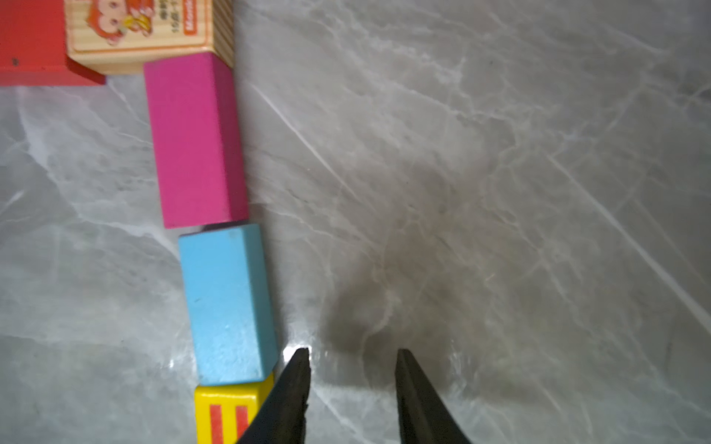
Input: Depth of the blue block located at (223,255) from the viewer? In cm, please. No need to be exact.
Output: about 10 cm
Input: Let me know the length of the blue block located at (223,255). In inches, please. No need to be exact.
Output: about 2 in
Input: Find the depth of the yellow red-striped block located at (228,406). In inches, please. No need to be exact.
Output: about 4 in
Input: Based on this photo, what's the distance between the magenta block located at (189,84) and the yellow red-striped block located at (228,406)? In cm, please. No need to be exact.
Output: about 12 cm
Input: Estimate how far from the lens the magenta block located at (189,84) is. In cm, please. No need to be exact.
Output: about 9 cm
